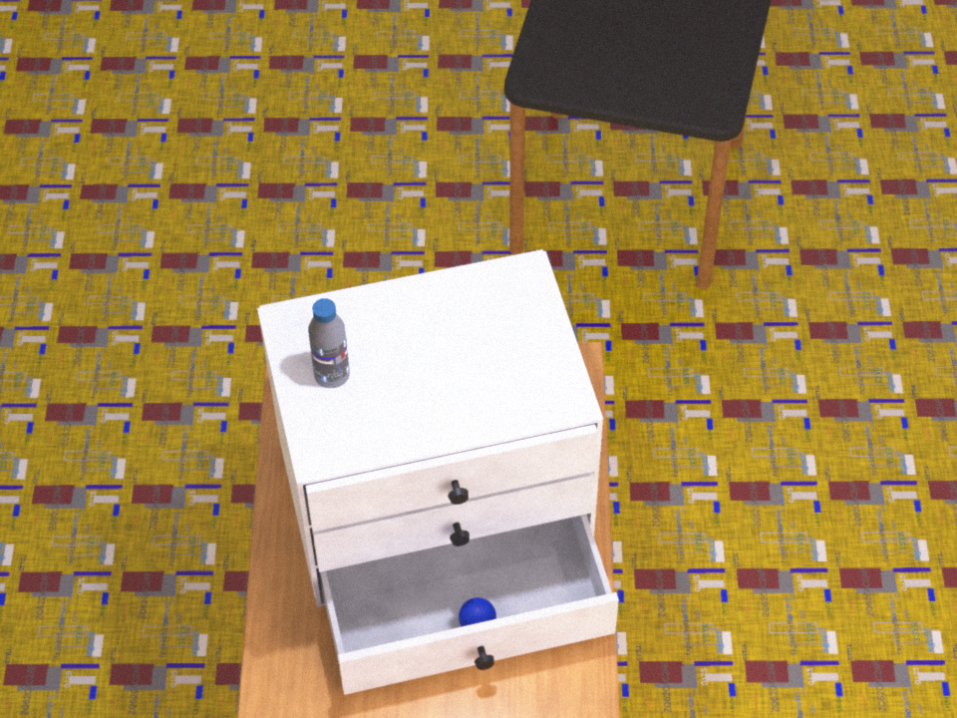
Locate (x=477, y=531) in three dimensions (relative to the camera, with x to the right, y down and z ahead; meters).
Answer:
(-0.002, 0.234, 2.639)

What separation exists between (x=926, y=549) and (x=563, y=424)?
1.217 meters

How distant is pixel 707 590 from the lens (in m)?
3.430

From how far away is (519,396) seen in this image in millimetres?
2534

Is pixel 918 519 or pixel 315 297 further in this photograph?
pixel 918 519

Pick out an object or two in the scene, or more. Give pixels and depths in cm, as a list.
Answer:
- bottle [328, 345]: 246.7 cm

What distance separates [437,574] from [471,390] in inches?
13.22

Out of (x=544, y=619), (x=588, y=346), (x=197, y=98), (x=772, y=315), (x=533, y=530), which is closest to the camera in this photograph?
(x=544, y=619)

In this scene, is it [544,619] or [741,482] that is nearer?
[544,619]

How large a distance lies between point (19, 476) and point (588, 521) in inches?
51.86

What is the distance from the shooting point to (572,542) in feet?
9.086

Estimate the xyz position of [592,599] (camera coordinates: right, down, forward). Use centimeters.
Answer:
(15.4, 32.4, 260.8)

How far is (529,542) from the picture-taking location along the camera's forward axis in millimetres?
2770

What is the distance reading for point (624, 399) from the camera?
3672 mm

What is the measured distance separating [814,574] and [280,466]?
42.88 inches

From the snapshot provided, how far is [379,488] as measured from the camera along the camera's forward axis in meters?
2.492

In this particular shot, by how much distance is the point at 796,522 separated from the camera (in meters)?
3.511

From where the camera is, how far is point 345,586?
8.961ft
